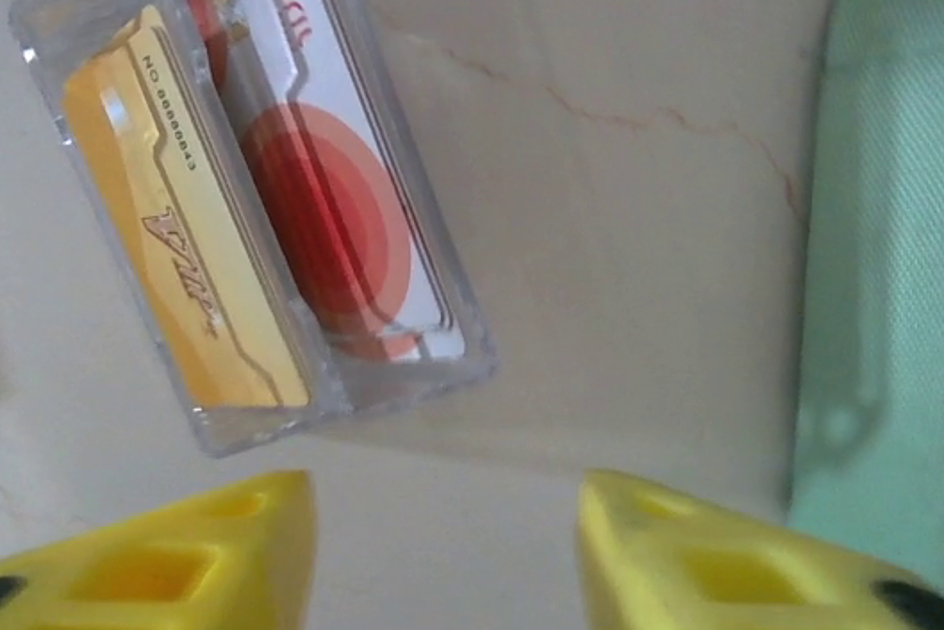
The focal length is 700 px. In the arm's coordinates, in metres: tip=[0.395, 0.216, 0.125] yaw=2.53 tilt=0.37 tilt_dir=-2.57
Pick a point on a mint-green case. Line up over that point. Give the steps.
Mint-green case: at (923, 184)
Going straight down, the gripper lands at: (405, 372)
Gap right in the picture ≈ 0.125 m
Gap up in the picture ≈ 0.041 m
Picture right, in the arm's axes = (cos(yaw), sin(yaw)) = (cos(2.53), sin(2.53)) = (-0.819, 0.574)
Picture up, in the arm's axes = (-sin(yaw), cos(yaw)) = (-0.574, -0.819)
Move = gap right × picture right + gap up × picture up = 0.125 × (-0.819, 0.574) + 0.041 × (-0.574, -0.819) = (-0.126, 0.038) m
Goal = tip + move = (0.395, 0.216) + (-0.126, 0.038) = (0.269, 0.254) m
Length of the move = √((-0.126)² + 0.038²) = 0.132 m
Already lined up (within 0.02 m)? 0.132 ≥ 0.02, so no
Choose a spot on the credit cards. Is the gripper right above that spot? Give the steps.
Credit cards: at (200, 256)
Going straight down, the gripper lands at: (405, 372)
Gap right in the picture ≈ -0.045 m
Gap up in the picture ≈ 0.026 m
Picture right, in the arm's axes = (cos(yaw), sin(yaw)) = (cos(2.53), sin(2.53)) = (-0.819, 0.574)
Picture up, in the arm's axes = (-sin(yaw), cos(yaw)) = (-0.574, -0.819)
Move = gap right × picture right + gap up × picture up = -0.045 × (-0.819, 0.574) + 0.026 × (-0.574, -0.819) = (0.022, -0.047) m
Goal = tip + move = (0.395, 0.216) + (0.022, -0.047) = (0.417, 0.169) m
Length of the move = √(0.022² + (-0.047)²) = 0.052 m
Lined up (within 0.02 m)? 0.052 ≥ 0.02, so no
